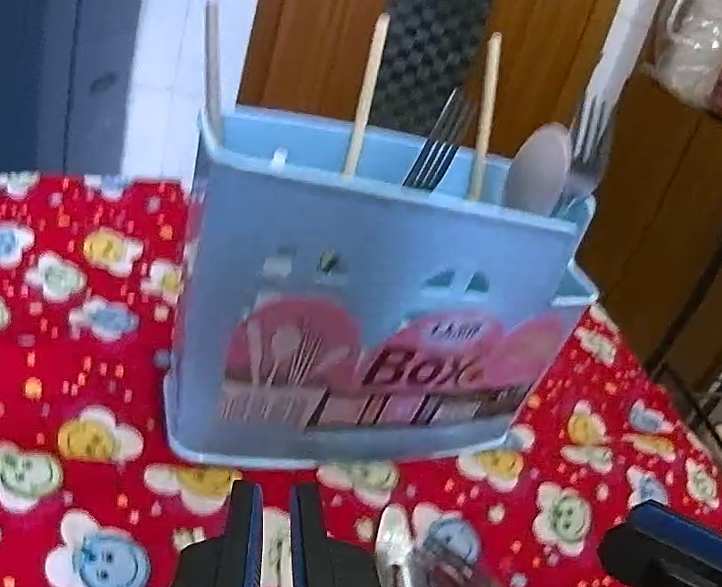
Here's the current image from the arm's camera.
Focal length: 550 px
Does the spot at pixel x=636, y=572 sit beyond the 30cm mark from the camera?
no
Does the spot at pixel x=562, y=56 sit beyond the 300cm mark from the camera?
no
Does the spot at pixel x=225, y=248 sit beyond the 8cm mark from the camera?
yes
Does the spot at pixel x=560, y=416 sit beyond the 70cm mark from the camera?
no
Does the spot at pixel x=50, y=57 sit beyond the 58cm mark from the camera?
yes
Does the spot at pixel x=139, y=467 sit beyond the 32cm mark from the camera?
no
